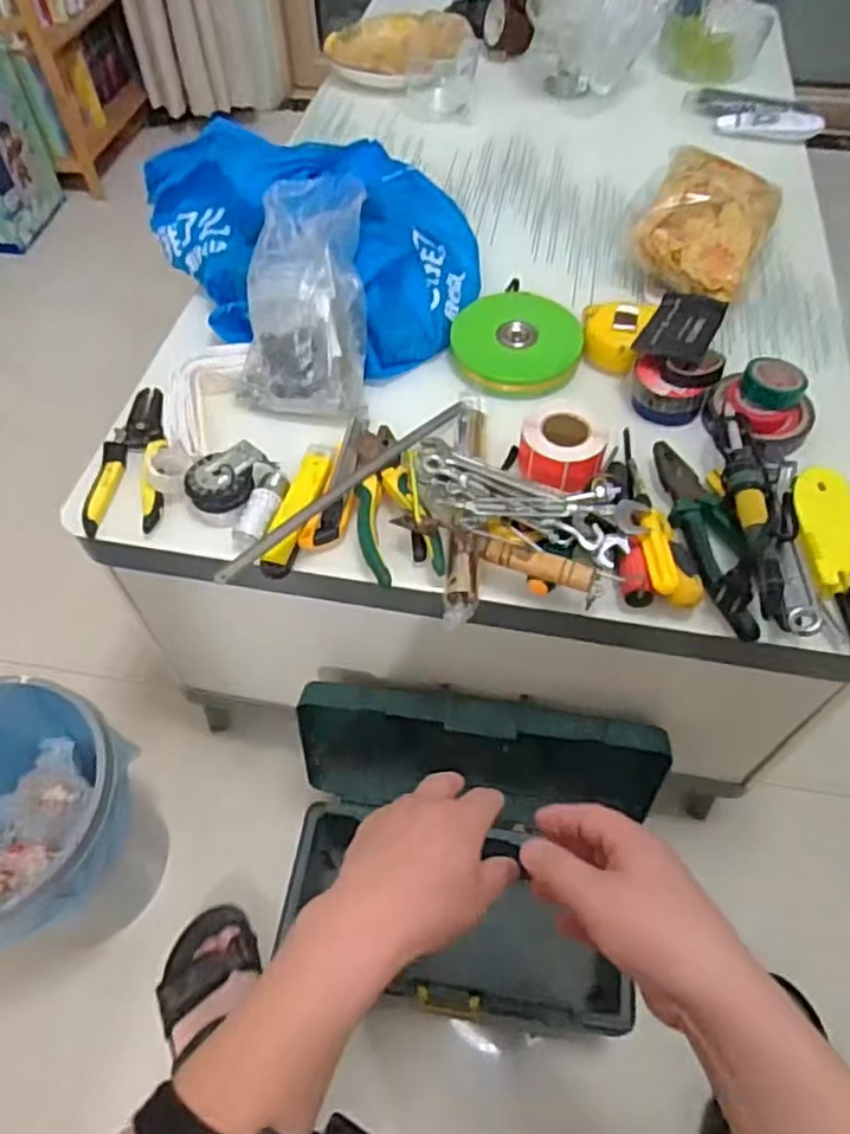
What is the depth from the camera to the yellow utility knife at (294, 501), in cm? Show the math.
Edges: (325, 447), (267, 576)
Real size across the view ≈ 11.8 cm
Size in the image = √((325 − 267)² + (576 − 447)²) = 141 px
Focal length ≈ 730 px
Depth = focal length × real size / size in the image = 730 × 11.8 / 141 = 61.1 cm
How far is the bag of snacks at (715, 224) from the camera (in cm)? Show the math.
Edges: (732, 161), (667, 291)
Real size across the view ≈ 15.6 cm
Size in the image = √((732 − 667)² + (291 − 161)²) = 145 px
Depth = focal length × real size / size in the image = 730 × 15.6 / 145 = 78.5 cm
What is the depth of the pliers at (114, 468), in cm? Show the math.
Edges: (148, 387), (146, 534)
Real size across the view ≈ 13.1 cm
Size in the image = √((148 − 146)² + (534 − 387)²) = 147 px
Depth = focal length × real size / size in the image = 730 × 13.1 / 147 = 65.1 cm
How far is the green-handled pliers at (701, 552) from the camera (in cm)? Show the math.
Edges: (661, 441), (744, 641)
Real size across the view ≈ 17.2 cm
Size in the image = √((744 − 661)² + (641 − 441)²) = 217 px
Depth = focal length × real size / size in the image = 730 × 17.2 / 217 = 57.9 cm
